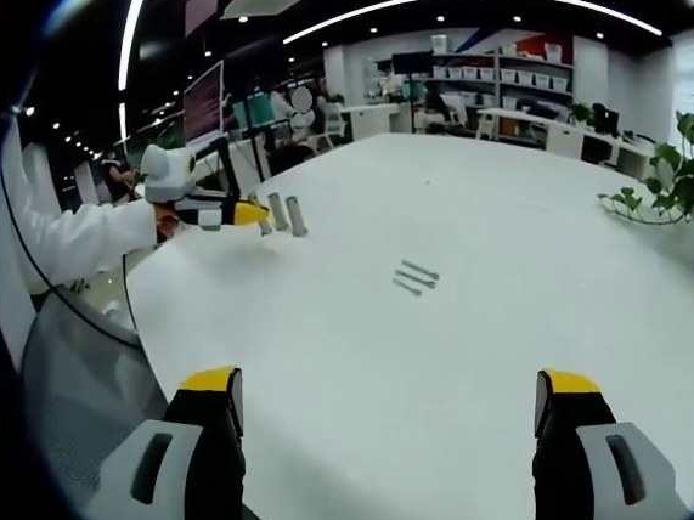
Question: Checking: how far is pixel (x=246, y=456) from my camera right now?
Options: 25.5 cm | 42.3 cm | 15.4 cm
Answer: 15.4 cm

Question: what is distance between pixel (x=347, y=303) and pixel (x=367, y=100)
Options: 1231.6 cm | 2695.6 cm | 562.7 cm | 5899.7 cm
Answer: 562.7 cm

Question: the depth at pixel (x=367, y=100)?
Options: 985.2 cm | 2051.7 cm | 473.1 cm | 4272.6 cm
Answer: 473.1 cm

Question: Determine whether pixel (x=215, y=221) is positioned at a distance of less than 68 cm from the camera.
Options: Yes | No
Answer: Yes

Question: Tell me the distance from the viewpoint to pixel (x=424, y=367).
Options: 13.1 cm | 30.2 cm | 45.9 cm | 19.9 cm
Answer: 19.9 cm

Question: Is the distance from the camera to pixel (x=207, y=120) greater than the distance to pixel (x=347, y=303)?
Options: Yes | No
Answer: Yes

Question: Compute the depth of pixel (x=258, y=340) in camera coordinates.
Options: 25.5 cm | 39.9 cm
Answer: 25.5 cm

